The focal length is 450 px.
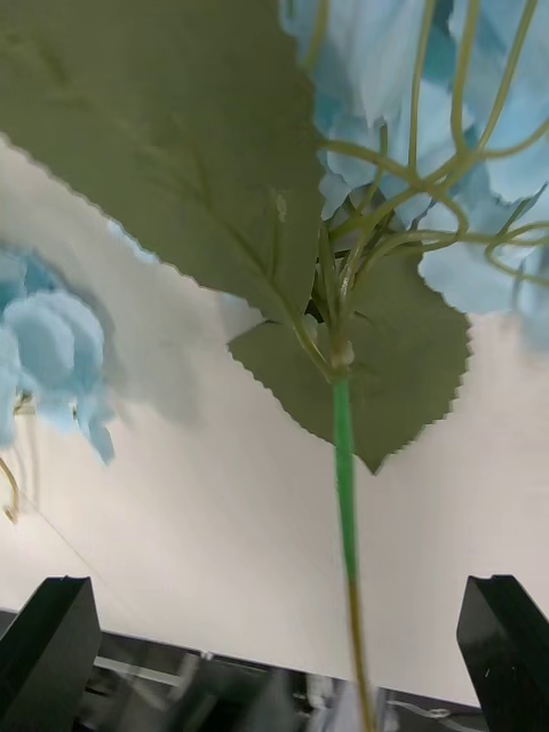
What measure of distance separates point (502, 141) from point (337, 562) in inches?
9.54

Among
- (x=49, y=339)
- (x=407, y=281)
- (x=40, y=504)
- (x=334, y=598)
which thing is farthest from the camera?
(x=40, y=504)

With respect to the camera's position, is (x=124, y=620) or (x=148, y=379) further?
(x=124, y=620)

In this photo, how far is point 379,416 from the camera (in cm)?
18.3

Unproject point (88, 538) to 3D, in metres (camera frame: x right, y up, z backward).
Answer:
(-0.141, -0.133, -0.349)

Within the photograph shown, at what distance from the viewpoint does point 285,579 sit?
29.8 centimetres

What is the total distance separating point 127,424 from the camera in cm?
24.3

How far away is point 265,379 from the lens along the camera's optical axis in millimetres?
192

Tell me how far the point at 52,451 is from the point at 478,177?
0.922 feet

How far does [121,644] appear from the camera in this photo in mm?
2886

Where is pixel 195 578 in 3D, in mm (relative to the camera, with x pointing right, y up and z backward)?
(-56, -159, -337)

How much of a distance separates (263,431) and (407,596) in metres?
0.15

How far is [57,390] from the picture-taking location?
6.57 inches

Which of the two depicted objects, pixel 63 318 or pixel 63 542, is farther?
pixel 63 542

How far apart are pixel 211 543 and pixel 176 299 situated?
0.18 metres

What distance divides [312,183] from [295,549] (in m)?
0.23

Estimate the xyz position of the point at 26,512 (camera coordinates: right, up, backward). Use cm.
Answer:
(-19.2, -11.6, -35.5)

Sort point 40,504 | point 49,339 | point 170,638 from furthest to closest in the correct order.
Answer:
point 170,638, point 40,504, point 49,339

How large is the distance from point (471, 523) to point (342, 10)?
8.34 inches

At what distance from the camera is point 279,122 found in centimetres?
7.8

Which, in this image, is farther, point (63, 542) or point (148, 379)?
point (63, 542)

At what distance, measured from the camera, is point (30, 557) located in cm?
41.5

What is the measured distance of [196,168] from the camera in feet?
0.30
